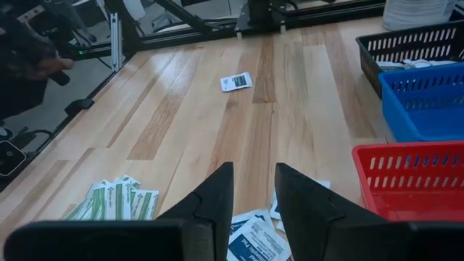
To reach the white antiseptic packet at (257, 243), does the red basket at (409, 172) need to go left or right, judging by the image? Left.
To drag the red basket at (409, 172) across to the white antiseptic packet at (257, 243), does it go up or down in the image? Down.
